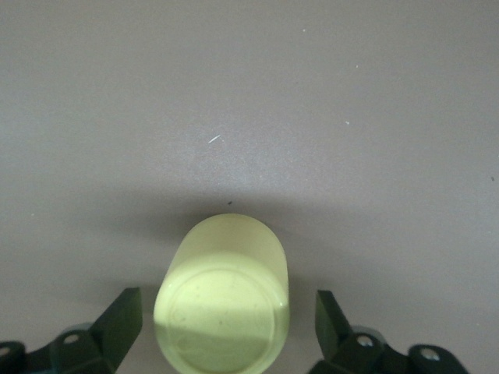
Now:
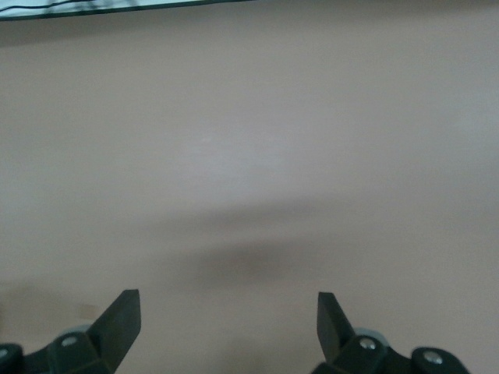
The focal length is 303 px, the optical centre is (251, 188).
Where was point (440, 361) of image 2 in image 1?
on the gripper
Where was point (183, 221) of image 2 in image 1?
[102, 299]
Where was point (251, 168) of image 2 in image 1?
[292, 231]
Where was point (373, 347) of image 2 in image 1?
on the gripper
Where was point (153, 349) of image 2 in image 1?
out of view
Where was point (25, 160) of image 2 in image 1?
out of view
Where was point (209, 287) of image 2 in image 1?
out of view
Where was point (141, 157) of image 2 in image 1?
[58, 127]
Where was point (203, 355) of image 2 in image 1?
out of view
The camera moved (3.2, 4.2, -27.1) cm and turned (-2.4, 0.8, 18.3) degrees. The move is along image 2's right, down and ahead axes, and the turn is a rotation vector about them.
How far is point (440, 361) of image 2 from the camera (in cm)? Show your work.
Same point in image 1: it moves with the camera, so can't triangulate
Depth ≈ 9.2 cm
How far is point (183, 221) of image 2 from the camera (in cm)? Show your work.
Same point in image 1: (102, 299)
Lens distortion: small
Without the rotation = (102, 299) rotated by (2.4, -0.8, -18.3) degrees = (139, 327)
Shift in y = 327 - 221 = 106 px
Pixels from centre = 327 - 188 = 139 px
Depth = (focal length * move down - pixels from centre * move ahead) / shift = (303 * 4.2 - 139 * (-27.1)) / 106 = (1272.6 - (-3766.9)) / 106 = 5039.5 / 106 = 47.5 cm
